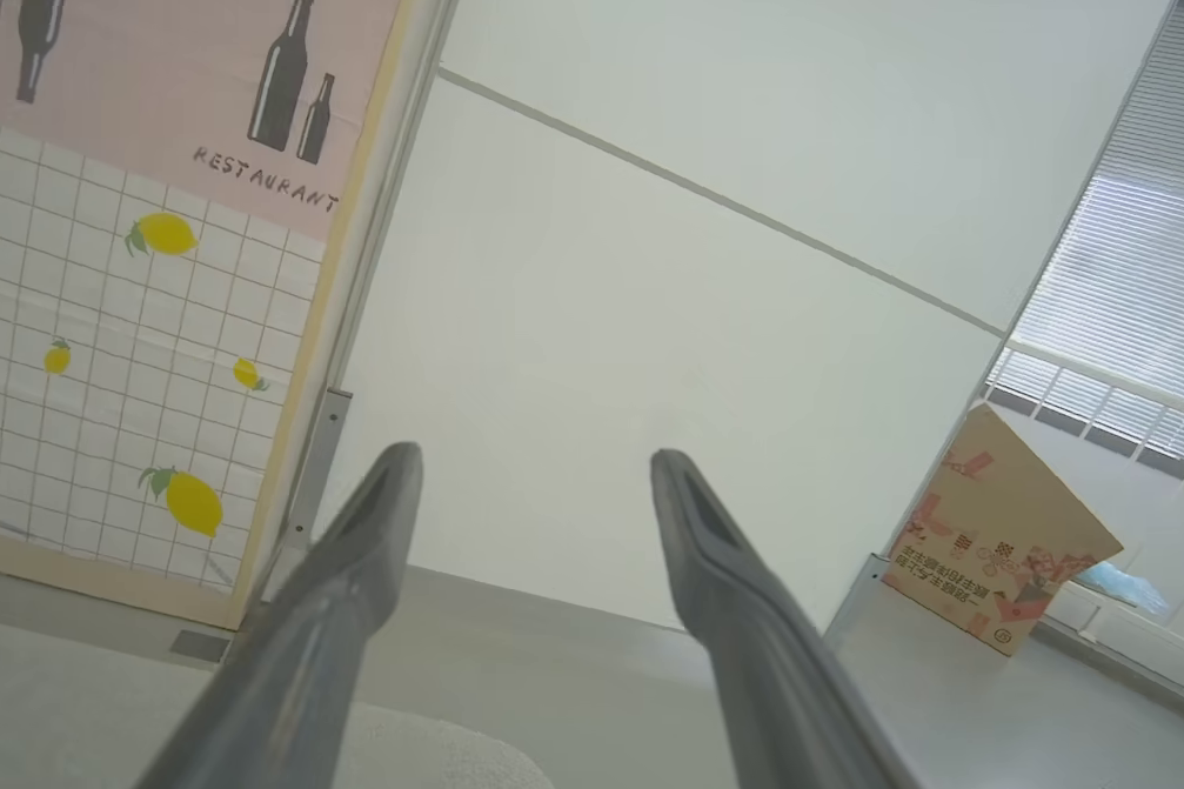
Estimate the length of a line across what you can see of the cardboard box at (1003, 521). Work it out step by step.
Actual size: about 62.8 cm
Edge pixels: (918, 603), (1054, 472)
Size in pixels = sqrt((1054 - 918)^2 + (603 - 472)^2) = 189 px
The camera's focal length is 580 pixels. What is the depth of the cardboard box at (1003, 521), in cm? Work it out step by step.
Depth = focal length * actual size / size in pixels = 580 * 62.8 / 189 = 192.7 cm
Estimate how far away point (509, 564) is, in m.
1.124
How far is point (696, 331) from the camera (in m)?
1.027
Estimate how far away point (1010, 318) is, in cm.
108.5
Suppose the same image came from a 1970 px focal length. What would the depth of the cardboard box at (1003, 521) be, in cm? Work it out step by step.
Depth = focal length * actual size / size in pixels = 1970 * 62.8 / 189 = 654.6 cm
